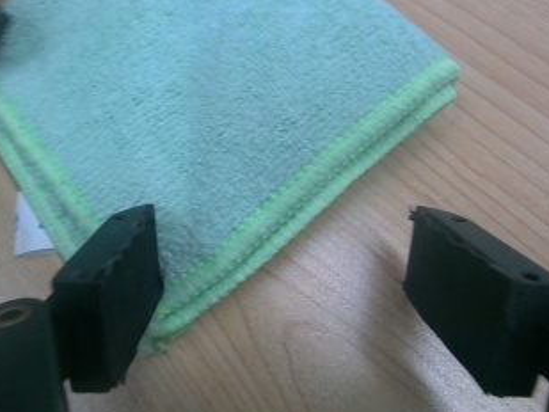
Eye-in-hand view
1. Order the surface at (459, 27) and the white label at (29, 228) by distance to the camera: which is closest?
the white label at (29, 228)
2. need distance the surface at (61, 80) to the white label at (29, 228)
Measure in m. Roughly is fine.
0.04 m
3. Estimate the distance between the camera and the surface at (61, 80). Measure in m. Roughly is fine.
0.11 m
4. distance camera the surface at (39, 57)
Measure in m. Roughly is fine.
0.11 m
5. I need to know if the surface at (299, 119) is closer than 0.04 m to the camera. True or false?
false
